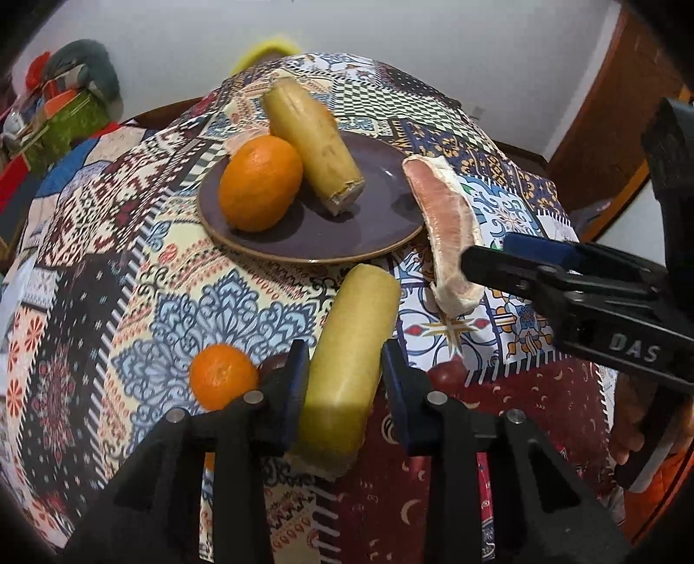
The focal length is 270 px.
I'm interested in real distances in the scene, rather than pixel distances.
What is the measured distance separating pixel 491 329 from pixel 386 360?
0.096 metres

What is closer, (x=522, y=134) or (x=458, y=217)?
(x=458, y=217)

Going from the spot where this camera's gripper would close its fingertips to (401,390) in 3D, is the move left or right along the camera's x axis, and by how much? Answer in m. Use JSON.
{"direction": "right", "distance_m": 0.019}

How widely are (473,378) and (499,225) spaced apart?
14.3 centimetres

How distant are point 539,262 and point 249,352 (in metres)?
0.154

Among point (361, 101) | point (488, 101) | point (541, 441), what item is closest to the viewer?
point (541, 441)

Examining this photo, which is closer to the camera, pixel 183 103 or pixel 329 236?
pixel 329 236

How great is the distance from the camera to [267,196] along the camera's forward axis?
0.461ft

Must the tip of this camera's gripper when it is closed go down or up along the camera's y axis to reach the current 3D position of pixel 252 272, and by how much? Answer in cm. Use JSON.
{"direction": "up", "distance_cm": 4.0}

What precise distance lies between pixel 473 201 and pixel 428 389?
20.1cm

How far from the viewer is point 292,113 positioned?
15.6cm

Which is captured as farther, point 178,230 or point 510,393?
point 178,230

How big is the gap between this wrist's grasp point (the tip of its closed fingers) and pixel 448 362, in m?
0.058

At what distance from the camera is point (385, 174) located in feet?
0.750

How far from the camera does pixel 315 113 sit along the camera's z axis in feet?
0.529

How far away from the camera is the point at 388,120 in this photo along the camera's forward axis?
1.001 ft

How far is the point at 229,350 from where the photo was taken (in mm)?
118

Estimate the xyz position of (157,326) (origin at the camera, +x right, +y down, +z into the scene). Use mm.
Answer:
(-118, 29, 133)

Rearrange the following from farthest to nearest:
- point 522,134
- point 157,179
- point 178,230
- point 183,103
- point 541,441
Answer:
point 522,134, point 183,103, point 157,179, point 178,230, point 541,441

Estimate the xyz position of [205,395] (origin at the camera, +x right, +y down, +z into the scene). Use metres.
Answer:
(-0.067, 0.054, 0.104)

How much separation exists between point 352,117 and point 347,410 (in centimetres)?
33.1

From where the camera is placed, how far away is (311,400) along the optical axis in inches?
4.05

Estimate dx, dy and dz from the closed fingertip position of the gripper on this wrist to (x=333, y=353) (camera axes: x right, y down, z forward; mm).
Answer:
(-6, -2, -15)

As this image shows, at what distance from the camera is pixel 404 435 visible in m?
0.072

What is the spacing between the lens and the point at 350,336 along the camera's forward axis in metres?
0.120

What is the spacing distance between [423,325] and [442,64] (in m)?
1.583

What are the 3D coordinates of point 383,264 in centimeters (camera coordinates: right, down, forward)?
(2.4, -1.1, 18.1)
